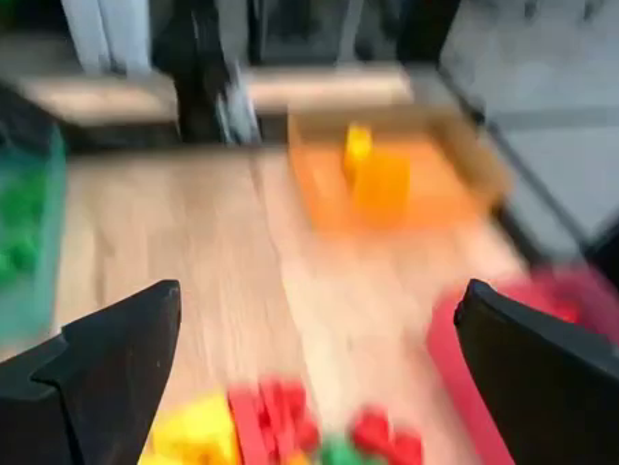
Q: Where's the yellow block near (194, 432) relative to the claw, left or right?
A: left
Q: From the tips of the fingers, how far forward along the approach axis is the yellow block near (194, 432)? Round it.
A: 17 cm
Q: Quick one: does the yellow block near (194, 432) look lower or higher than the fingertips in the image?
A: lower
